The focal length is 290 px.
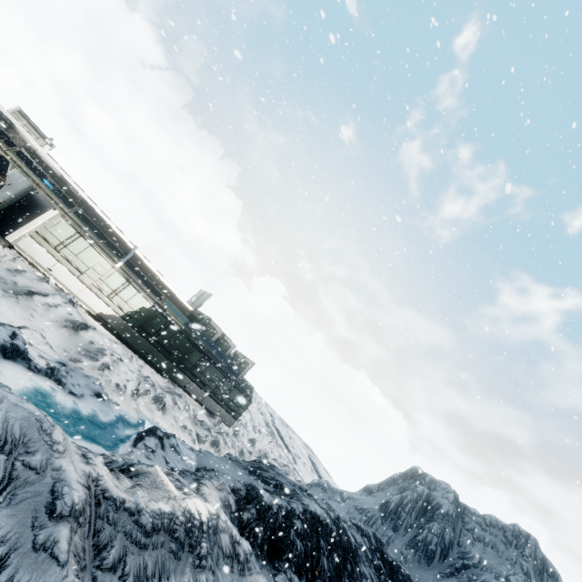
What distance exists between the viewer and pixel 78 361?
11859 mm

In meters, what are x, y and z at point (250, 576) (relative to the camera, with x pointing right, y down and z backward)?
(-1.02, 7.18, -7.30)

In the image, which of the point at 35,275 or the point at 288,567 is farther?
the point at 35,275

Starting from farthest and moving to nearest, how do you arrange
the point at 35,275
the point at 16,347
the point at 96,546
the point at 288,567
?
the point at 35,275 → the point at 288,567 → the point at 16,347 → the point at 96,546

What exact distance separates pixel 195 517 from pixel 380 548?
19069mm

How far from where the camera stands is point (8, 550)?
10.1 ft

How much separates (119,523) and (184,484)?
15.4 ft

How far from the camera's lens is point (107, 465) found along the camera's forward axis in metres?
6.08

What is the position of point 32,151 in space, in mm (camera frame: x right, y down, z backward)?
(-14642, -7900, -16469)

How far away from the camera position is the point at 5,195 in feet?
46.5

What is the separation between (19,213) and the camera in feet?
48.5

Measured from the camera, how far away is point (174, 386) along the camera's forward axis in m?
20.5

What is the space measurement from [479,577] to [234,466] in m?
19.4

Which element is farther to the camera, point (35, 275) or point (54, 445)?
point (35, 275)

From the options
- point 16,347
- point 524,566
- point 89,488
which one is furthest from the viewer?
point 524,566

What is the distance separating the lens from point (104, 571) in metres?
3.93

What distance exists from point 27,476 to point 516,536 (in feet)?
123

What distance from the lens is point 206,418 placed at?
68.9ft

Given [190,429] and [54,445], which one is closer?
[54,445]

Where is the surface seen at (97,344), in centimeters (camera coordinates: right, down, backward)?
(-906, 250, -1365)

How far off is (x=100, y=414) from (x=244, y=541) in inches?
256

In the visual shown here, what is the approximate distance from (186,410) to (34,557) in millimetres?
15020

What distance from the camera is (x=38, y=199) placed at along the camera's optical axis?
49.6ft
